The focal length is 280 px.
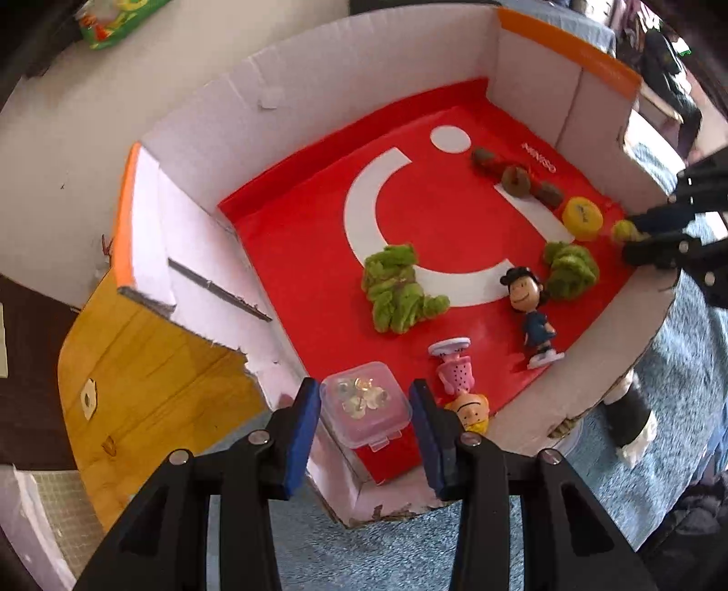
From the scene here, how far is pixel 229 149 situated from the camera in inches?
5.89

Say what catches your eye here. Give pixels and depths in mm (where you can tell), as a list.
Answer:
- dark-haired figurine (530,314): 120 mm
- pink-dressed blonde figurine (460,387): 120 mm
- clear plastic case (366,409)

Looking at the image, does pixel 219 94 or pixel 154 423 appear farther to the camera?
pixel 154 423

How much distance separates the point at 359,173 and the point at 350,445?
0.17 meters

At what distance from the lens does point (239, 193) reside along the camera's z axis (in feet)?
0.58

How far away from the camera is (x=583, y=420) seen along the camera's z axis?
11.7 cm

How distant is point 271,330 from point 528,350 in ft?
0.48

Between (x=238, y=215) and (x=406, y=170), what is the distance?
0.13m

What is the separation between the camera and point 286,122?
0.521 feet

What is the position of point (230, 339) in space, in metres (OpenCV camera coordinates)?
(-0.062, 0.013, 0.121)

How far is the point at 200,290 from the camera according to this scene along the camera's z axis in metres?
0.12

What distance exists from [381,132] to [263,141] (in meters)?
0.09

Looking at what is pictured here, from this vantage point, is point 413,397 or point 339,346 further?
point 339,346

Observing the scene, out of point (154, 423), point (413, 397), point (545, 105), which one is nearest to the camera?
point (413, 397)

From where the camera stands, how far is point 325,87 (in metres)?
0.15

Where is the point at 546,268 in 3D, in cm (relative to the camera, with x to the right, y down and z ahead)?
(10.5, -2.5, 13.5)

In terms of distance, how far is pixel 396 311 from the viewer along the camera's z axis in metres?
0.14

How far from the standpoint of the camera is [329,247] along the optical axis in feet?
0.56
